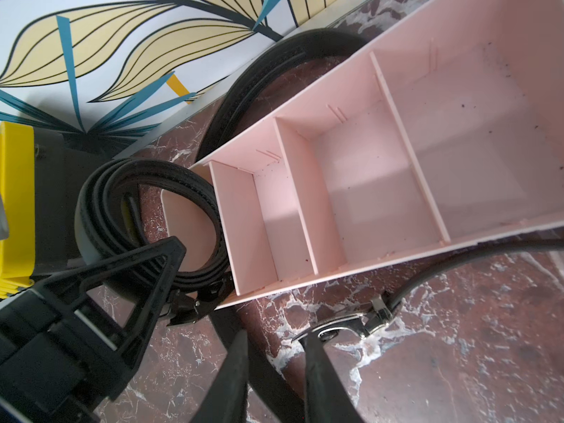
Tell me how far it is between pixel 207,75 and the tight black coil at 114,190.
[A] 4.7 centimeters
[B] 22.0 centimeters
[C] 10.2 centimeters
[B]
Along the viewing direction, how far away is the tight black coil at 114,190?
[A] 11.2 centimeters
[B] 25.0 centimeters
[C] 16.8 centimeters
[C]
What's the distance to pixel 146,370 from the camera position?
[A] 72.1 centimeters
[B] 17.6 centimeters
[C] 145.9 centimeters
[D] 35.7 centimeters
[D]
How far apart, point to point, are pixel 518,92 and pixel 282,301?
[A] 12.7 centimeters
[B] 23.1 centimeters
[B]
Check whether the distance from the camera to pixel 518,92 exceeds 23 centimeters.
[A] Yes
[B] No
[B]
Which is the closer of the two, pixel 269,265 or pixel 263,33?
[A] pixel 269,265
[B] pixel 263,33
[A]
